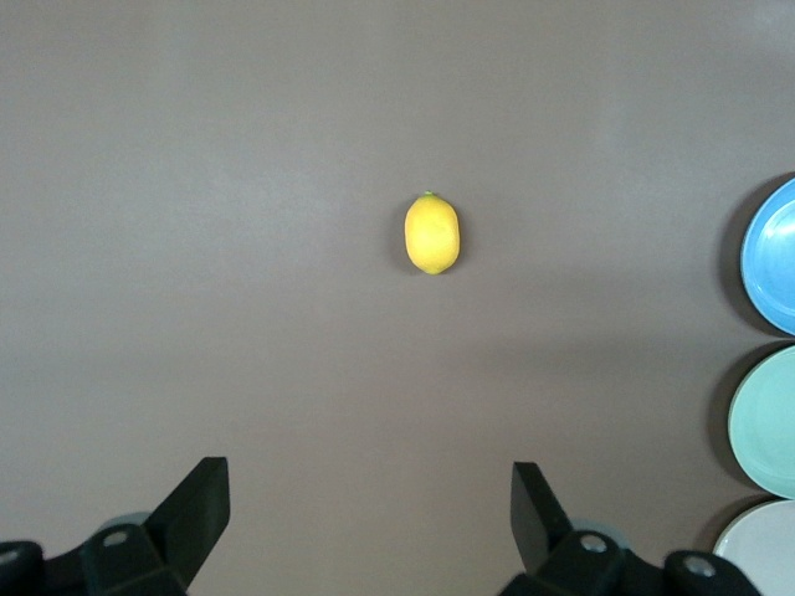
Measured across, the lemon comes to 6 centimeters.
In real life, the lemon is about 9 centimeters long.
